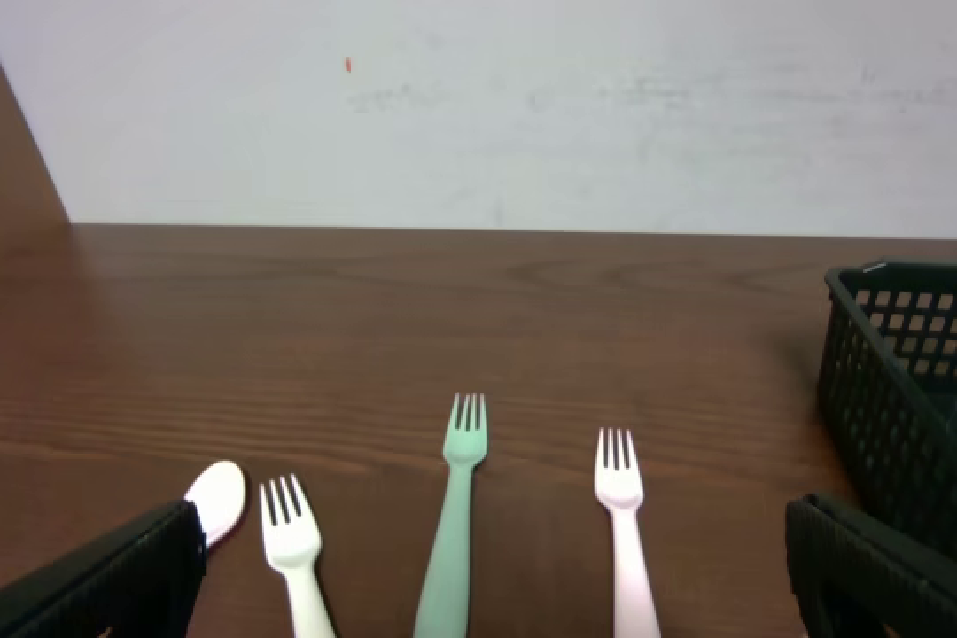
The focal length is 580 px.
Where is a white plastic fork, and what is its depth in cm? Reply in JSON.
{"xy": [291, 539], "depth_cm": 28.5}
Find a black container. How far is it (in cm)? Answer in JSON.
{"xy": [945, 381], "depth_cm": 36.9}
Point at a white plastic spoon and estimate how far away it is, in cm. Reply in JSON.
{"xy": [217, 493], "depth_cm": 31.0}
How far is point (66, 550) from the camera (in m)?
0.28
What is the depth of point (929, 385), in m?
0.37
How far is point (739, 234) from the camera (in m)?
0.61
